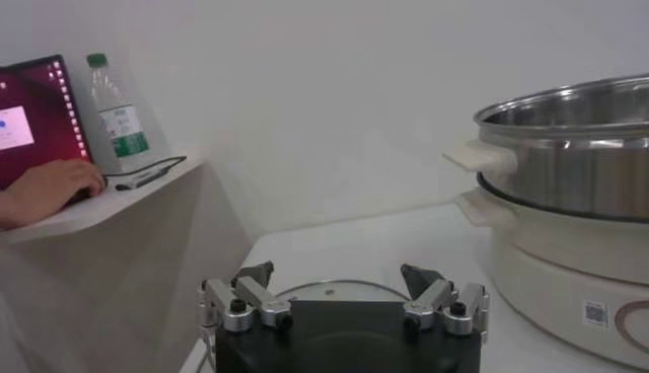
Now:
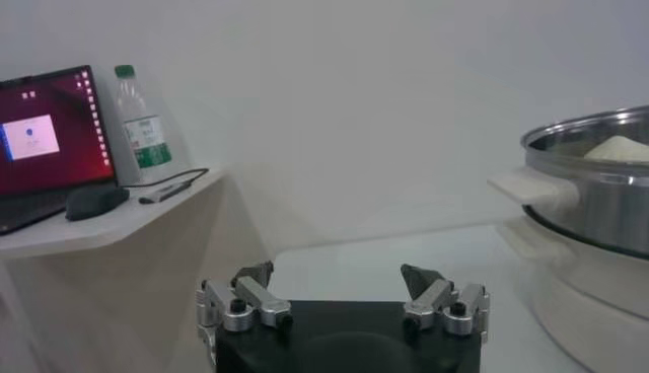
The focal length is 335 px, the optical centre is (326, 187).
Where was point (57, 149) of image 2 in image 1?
[31, 141]
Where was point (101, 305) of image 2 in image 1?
[86, 296]
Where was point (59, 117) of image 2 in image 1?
[32, 108]
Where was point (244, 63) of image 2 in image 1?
[217, 50]
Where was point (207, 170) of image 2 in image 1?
[184, 158]
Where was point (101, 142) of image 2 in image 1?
[77, 132]
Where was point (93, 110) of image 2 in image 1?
[67, 101]
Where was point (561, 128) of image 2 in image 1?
[513, 105]
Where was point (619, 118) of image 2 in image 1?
[562, 94]
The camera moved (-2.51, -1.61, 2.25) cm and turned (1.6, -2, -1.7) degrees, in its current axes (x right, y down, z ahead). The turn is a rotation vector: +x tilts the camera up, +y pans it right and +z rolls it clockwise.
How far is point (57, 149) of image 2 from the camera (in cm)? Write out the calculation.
Same point in image 1: (31, 141)
Lens distortion: small
Without the rotation = (31, 141) rotated by (-1.6, 2, 1.7) degrees = (53, 143)
Parallax in y = 143 − 149 = -6 px, too small to triangulate
Depth by eye ≈ 73.4 cm
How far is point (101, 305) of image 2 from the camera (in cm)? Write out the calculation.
Same point in image 1: (86, 296)
Lens distortion: small
Without the rotation = (86, 296) rotated by (-1.6, 2, 1.7) degrees = (98, 297)
Parallax in y = 297 − 305 = -8 px, too small to triangulate
Depth by eye ≈ 89.9 cm
